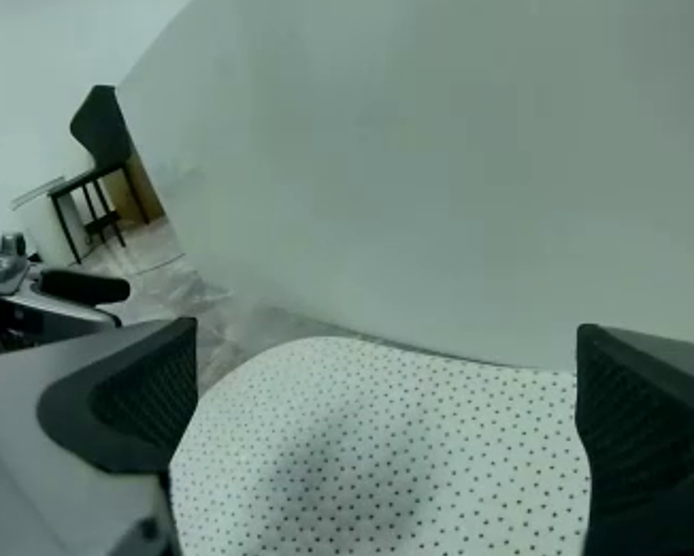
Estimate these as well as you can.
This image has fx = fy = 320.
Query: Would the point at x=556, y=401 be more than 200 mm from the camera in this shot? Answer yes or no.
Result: yes
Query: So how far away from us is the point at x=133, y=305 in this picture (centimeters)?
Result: 94.5 cm
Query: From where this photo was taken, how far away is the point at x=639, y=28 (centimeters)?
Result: 11.2 cm
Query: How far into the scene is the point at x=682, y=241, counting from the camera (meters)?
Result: 0.184 m
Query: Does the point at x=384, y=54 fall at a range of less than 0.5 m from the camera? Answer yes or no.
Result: yes
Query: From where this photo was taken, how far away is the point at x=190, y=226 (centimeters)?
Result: 76.3 cm
